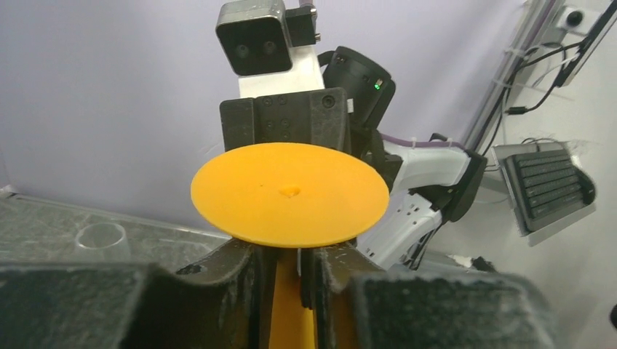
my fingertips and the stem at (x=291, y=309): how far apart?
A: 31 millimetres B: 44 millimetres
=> B
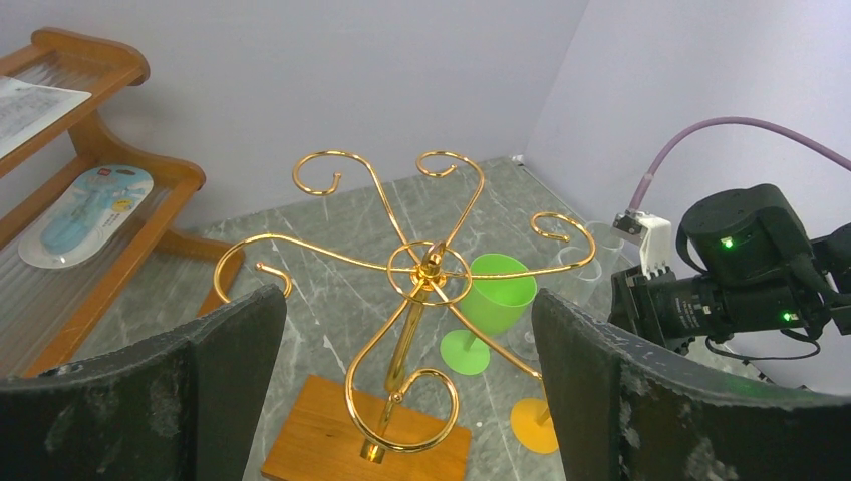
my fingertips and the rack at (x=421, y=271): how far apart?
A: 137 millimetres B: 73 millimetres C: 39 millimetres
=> A
